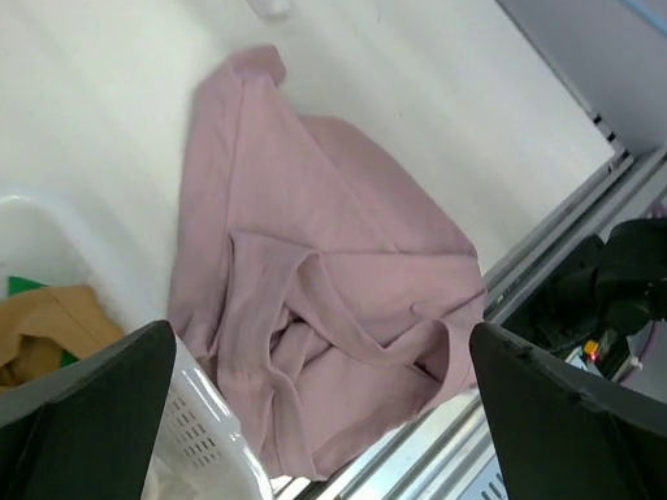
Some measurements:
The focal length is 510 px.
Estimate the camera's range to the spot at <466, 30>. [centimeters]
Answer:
62.4 centimeters
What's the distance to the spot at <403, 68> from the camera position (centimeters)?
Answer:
57.1 centimeters
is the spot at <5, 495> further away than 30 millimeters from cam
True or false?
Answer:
true
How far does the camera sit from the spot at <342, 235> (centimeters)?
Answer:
45.0 centimeters
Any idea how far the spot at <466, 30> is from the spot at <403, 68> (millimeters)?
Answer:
118 millimeters
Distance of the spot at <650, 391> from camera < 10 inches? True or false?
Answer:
false
